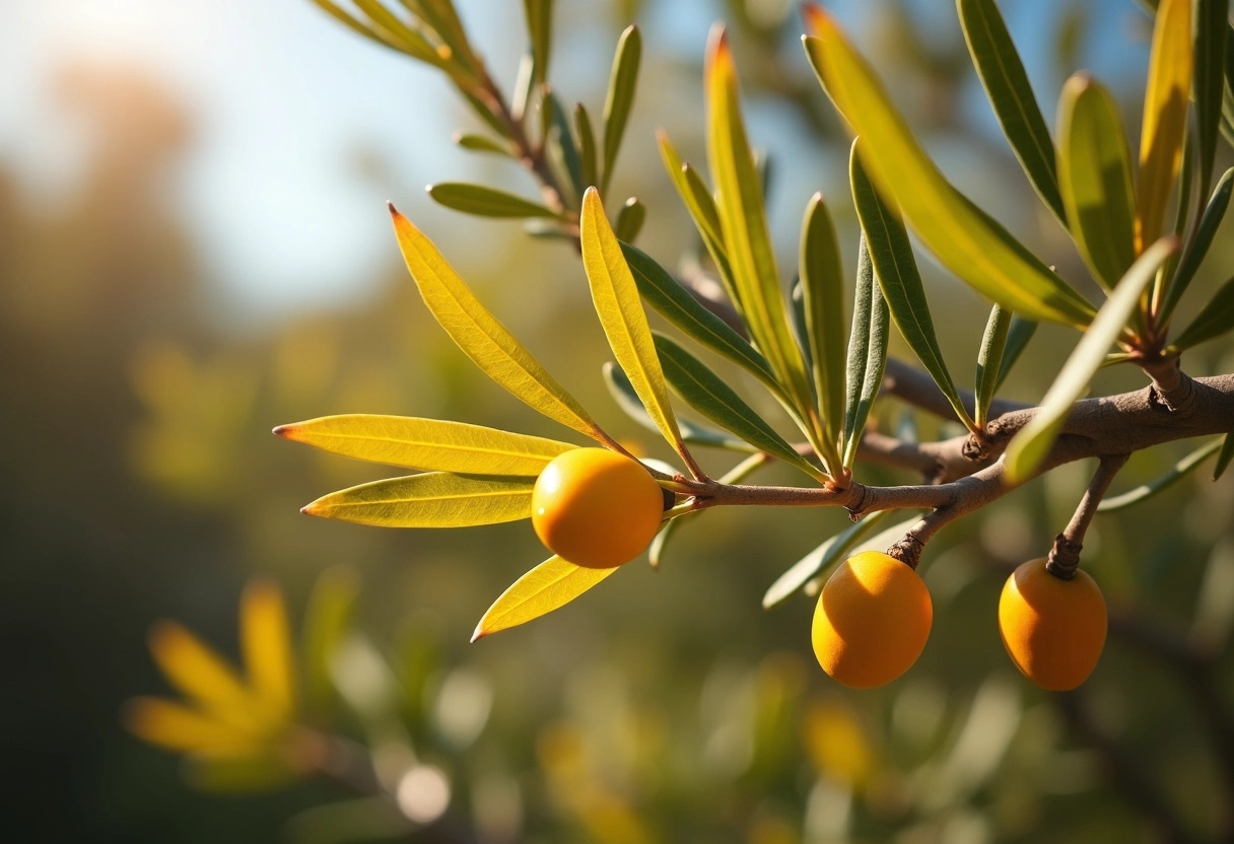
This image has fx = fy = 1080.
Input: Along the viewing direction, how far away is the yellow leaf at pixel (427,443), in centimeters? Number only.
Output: 13.6
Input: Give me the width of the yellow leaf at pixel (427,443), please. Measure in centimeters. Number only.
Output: 0.6
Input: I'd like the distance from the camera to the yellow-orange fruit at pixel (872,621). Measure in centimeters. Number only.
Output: 12.7
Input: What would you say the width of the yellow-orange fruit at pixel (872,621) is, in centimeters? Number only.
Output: 1.3
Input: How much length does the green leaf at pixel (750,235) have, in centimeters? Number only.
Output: 4.8
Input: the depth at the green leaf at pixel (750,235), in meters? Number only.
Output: 0.118
